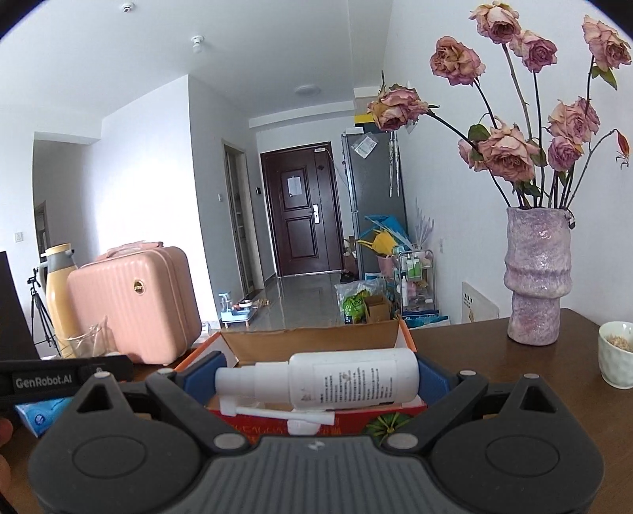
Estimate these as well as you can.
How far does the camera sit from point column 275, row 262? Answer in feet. 16.2 ft
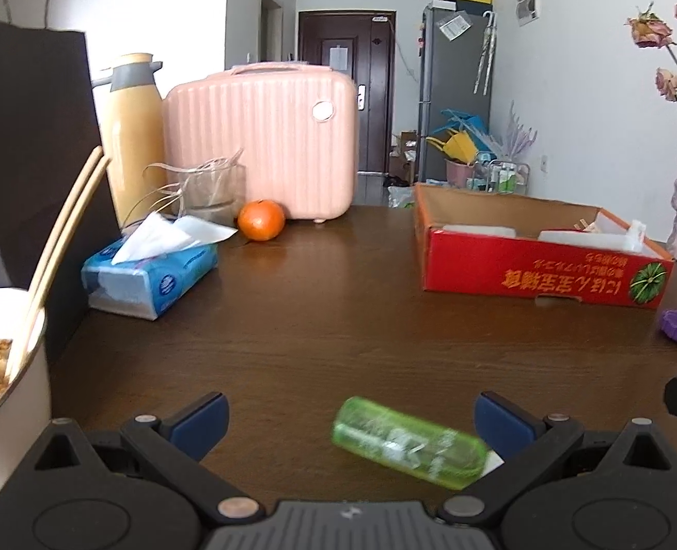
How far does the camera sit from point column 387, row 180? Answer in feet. 14.1 ft
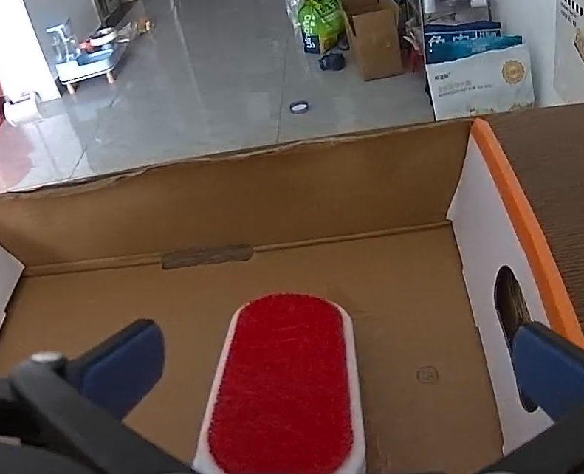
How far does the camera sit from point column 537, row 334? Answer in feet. 0.4 ft
